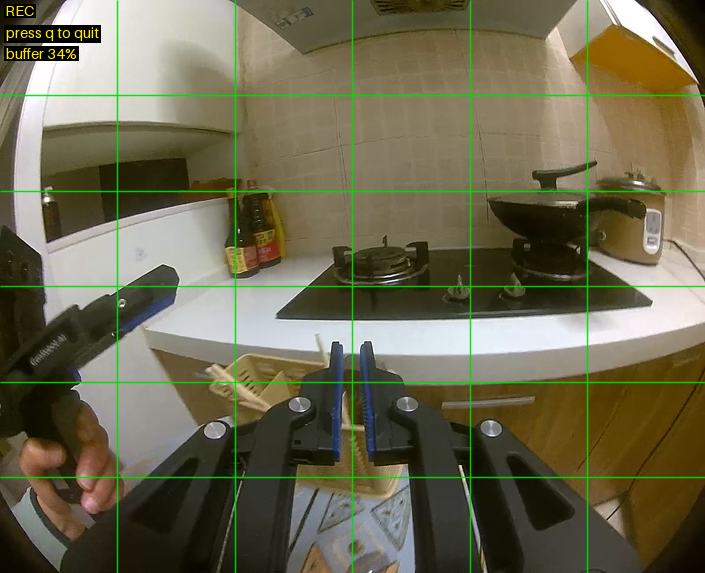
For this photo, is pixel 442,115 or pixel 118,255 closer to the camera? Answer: Pixel 118,255 is in front.
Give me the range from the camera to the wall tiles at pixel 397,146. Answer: 755 mm, roughly.
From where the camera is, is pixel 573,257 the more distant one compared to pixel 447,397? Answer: Yes.
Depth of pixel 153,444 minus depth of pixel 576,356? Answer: 197 mm more distance.
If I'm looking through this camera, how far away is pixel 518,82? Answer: Around 553 mm.
